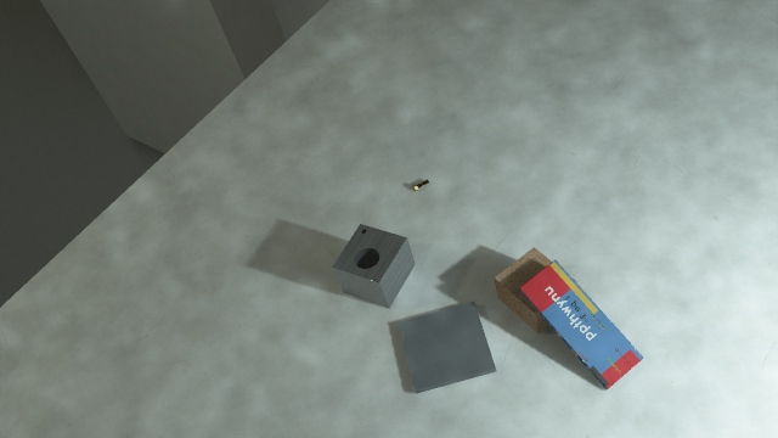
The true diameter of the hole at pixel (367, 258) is 2.8 cm.
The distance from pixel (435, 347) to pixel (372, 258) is 12.8 cm.
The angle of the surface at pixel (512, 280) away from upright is 90°.
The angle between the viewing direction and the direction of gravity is 42°.
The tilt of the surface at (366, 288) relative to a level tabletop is 90°.
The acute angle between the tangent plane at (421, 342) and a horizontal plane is 0°.
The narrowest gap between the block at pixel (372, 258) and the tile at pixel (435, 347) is 2.7 cm.
